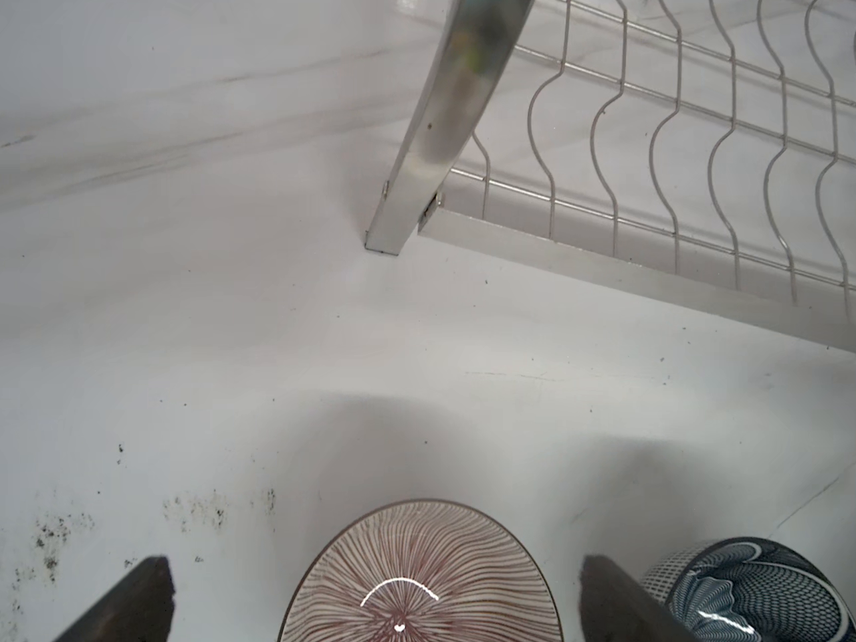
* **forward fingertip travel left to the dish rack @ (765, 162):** 27 centimetres
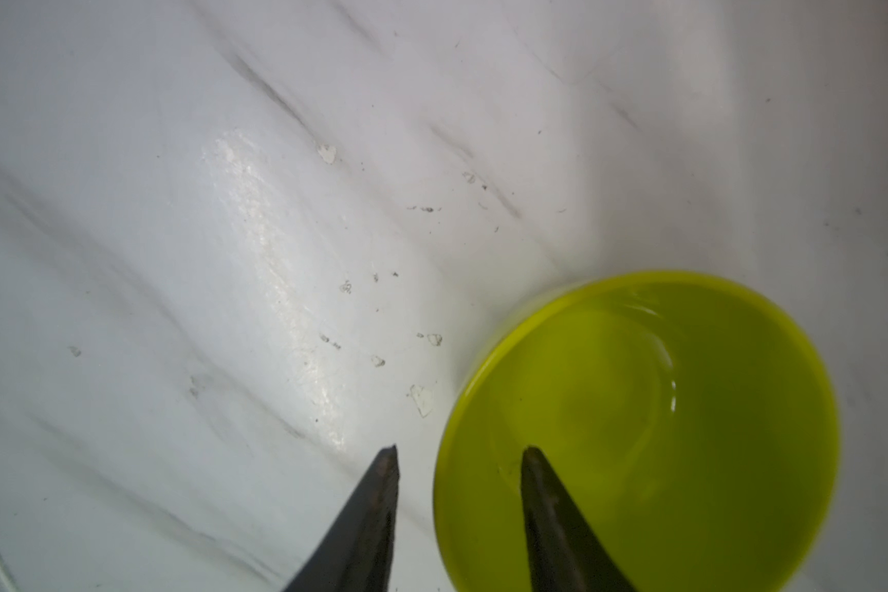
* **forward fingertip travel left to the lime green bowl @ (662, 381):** 4 centimetres
